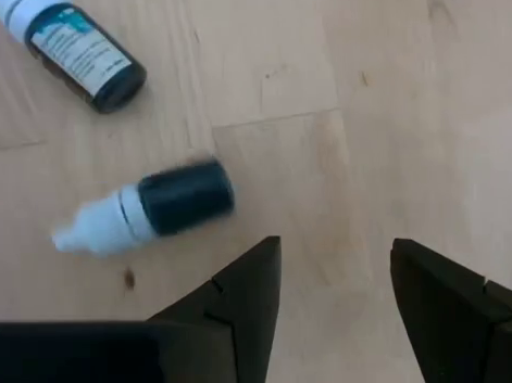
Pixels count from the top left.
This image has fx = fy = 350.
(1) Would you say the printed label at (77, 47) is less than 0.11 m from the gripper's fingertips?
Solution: yep
